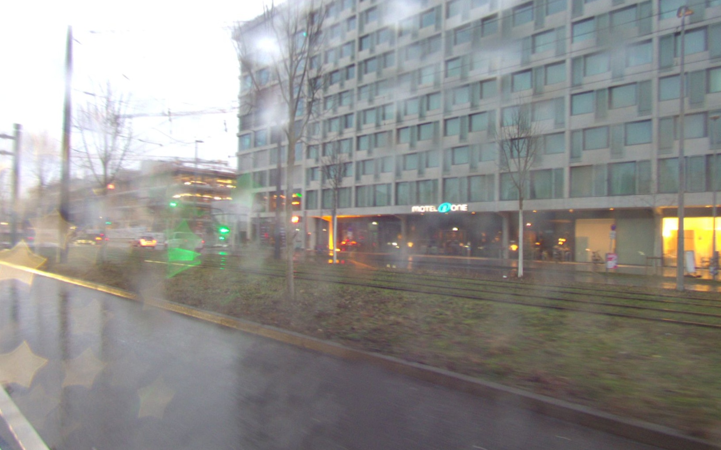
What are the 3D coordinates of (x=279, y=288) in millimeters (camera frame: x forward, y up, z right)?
(11086, -1551, -2044)

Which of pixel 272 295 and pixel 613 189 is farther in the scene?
pixel 613 189

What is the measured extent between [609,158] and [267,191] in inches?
1788

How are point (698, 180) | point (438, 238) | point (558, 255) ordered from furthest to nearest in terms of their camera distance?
1. point (438, 238)
2. point (558, 255)
3. point (698, 180)

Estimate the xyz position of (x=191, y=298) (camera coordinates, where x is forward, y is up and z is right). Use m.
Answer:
(8.68, -1.42, -3.36)

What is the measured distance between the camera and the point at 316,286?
37.4 feet

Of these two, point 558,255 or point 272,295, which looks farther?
point 558,255

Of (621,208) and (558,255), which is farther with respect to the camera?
(558,255)

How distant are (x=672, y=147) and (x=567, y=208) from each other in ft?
25.2

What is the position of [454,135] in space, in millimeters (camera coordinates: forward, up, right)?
(42789, 8357, 9000)

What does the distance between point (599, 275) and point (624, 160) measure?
414 inches

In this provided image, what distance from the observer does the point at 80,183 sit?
14.5 meters

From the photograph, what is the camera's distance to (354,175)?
5065 cm

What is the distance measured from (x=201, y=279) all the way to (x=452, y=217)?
1358 inches

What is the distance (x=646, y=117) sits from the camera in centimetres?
3199

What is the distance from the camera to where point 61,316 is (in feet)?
24.9

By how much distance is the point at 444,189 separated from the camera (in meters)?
43.1

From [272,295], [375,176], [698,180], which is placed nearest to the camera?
[272,295]

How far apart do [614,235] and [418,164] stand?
21.0 meters

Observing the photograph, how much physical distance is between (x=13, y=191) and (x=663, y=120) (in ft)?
137

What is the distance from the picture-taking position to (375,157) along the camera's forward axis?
1915 inches

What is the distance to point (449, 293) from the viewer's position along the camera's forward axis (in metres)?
10.2

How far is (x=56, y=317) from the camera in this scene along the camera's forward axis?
7.42 m
